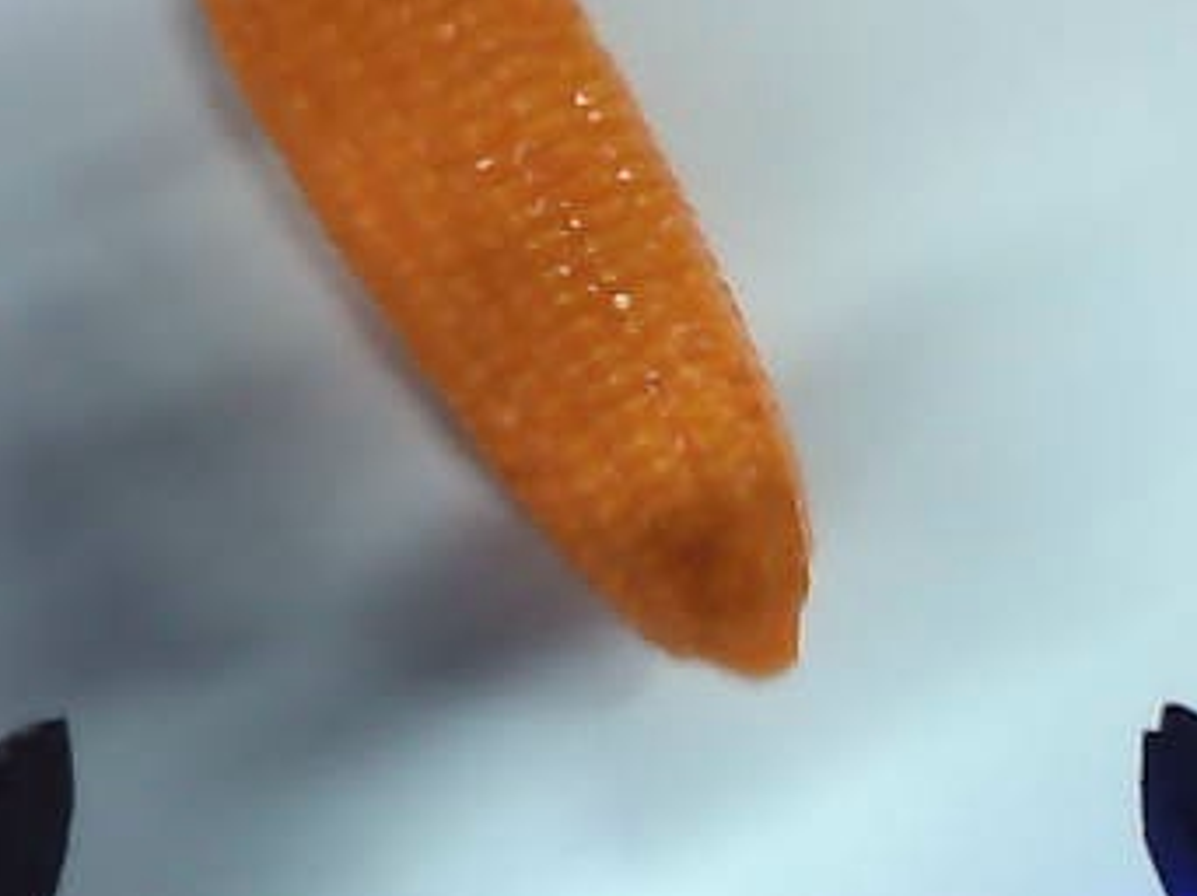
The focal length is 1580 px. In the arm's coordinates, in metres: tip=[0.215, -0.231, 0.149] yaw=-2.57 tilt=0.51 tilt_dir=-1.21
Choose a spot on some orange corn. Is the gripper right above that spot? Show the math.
Orange corn: pixel (505, 225)
Going straight down, the gripper lands at: (525, 721)
Offset right in the picture ≈ -0.005 m
Offset up in the picture ≈ 0.068 m
Picture right, in the arm's axes = (cos(yaw), sin(yaw)) = (cos(-2.57), sin(-2.57)) = (-0.841, -0.541)
Picture up, in the arm's axes = (-sin(yaw), cos(yaw)) = (0.541, -0.841)
Move = offset right * picture right + offset up * picture up = -0.005 * (-0.841, -0.541) + 0.068 * (0.541, -0.841) = (0.041, -0.054) m
Goal = tip + move = (0.215, -0.231) + (0.041, -0.054) = (0.256, -0.285) m
Distance to move = sqrt(0.041^2 + (-0.054)^2) = 0.068 m
Lined up (within 0.02 m)? 0.068 >= 0.02, so no
